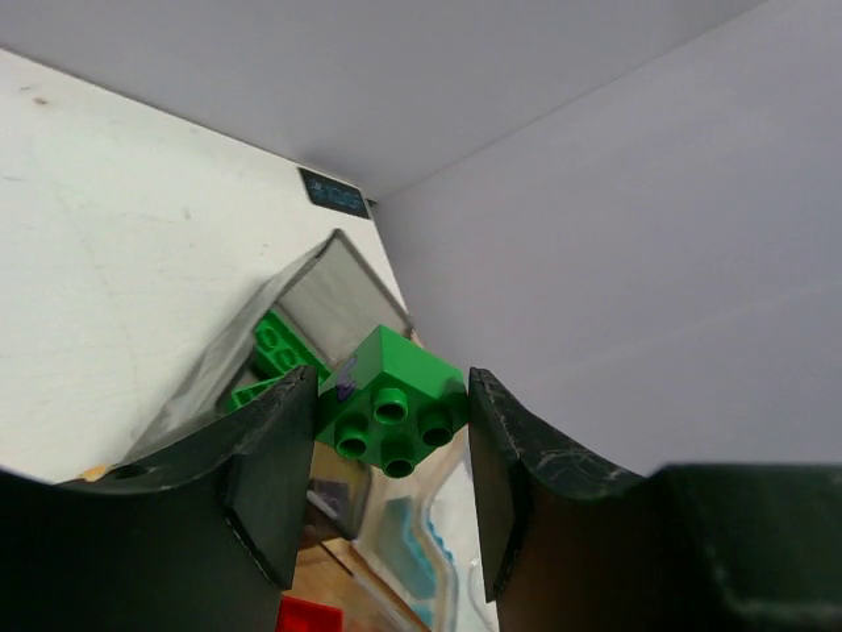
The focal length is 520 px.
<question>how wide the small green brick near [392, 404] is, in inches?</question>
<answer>1.4 in</answer>
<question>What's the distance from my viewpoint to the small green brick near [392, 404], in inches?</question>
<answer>Depth: 5.1 in.</answer>
